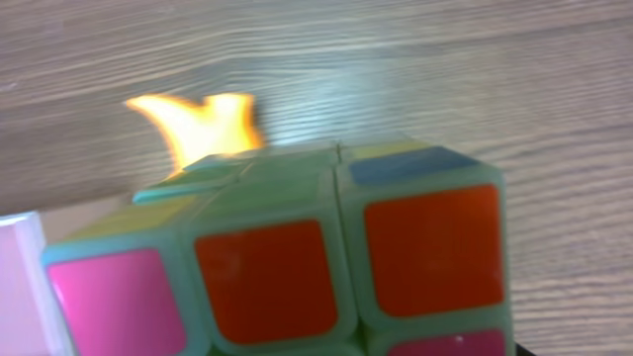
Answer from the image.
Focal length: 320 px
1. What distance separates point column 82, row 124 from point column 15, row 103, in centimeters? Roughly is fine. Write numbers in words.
six centimetres
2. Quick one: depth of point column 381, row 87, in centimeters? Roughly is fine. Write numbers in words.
twenty-six centimetres
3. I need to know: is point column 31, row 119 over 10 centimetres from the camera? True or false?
true
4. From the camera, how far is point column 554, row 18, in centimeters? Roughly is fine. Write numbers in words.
twenty-five centimetres
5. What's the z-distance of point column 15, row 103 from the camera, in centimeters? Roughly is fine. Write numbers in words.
twenty-seven centimetres
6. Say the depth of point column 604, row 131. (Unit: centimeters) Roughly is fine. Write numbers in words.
twenty-five centimetres
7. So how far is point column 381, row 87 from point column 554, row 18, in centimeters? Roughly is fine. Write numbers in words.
fourteen centimetres
